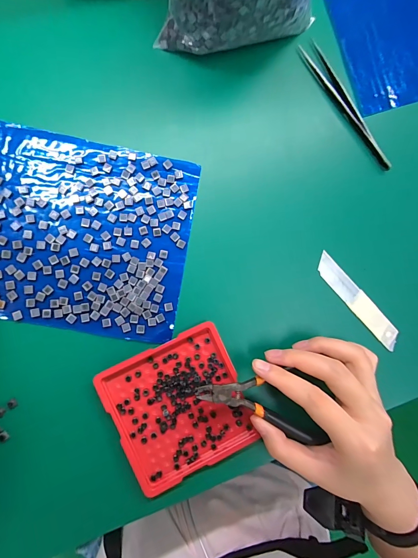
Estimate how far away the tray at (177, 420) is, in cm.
23.6
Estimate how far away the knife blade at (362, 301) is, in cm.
26.0
